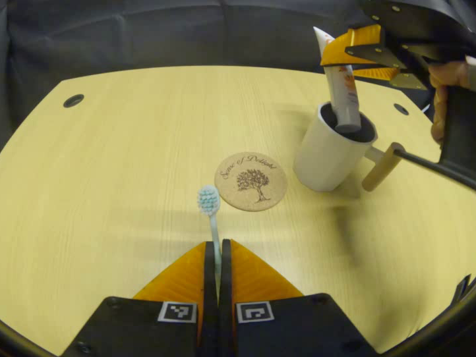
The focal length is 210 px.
Query: What's the grasp width for the coaster seen at (251,180)?
A. 110 mm
B. 61 mm
C. 201 mm
D. 365 mm
Result: A. 110 mm
Query: Would you say the white toothpaste tube seen at (339,70) or the coaster seen at (251,180) is farther from the camera?
A. the white toothpaste tube
B. the coaster
Result: B. the coaster
Query: Give me the direct distance from the white toothpaste tube seen at (339,70) to the white cup seen at (321,161).
A. 142 mm
B. 223 mm
Result: A. 142 mm
